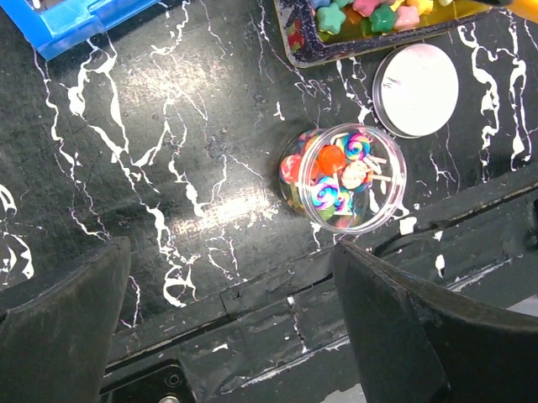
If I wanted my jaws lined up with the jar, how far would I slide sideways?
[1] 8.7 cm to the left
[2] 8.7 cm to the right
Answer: 2
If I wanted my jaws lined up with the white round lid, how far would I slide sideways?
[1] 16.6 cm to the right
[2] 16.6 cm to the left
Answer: 1
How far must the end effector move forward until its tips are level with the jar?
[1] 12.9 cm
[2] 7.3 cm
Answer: 1
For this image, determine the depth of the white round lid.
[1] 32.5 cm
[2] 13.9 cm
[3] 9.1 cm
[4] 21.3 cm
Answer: 1
